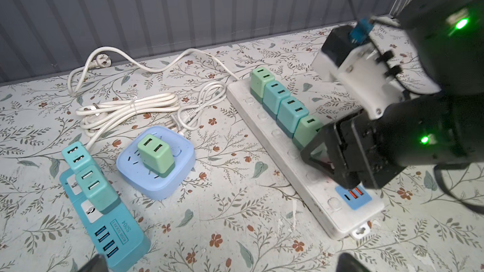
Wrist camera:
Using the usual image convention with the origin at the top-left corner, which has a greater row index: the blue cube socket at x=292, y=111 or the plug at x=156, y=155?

The plug

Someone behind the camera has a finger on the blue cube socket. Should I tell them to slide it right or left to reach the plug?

Left

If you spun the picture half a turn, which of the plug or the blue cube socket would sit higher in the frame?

The plug

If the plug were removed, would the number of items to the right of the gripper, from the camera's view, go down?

No

